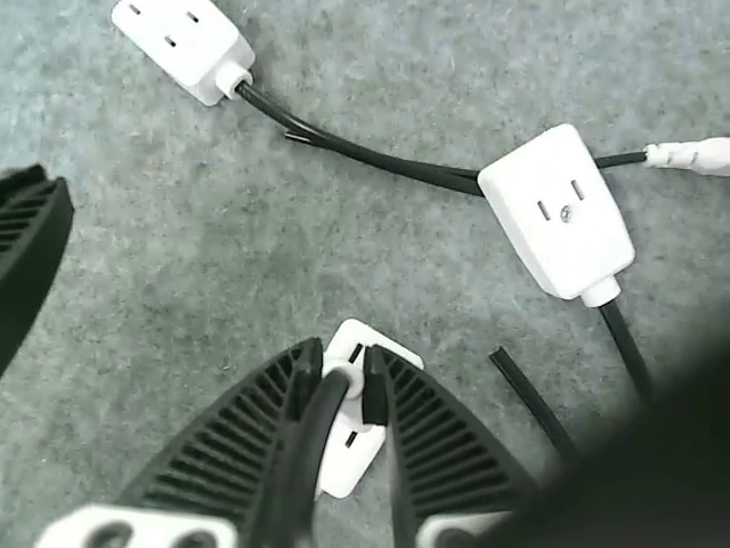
what depth is the white two-slot socket block at (354, 444) at
roughly 15.6 centimetres
how big is the white plug at (545, 191) lengthwise
roughly 5.7 centimetres
Find the distance between the white plug at (545, 191) and the camera.
roughly 15.8 centimetres
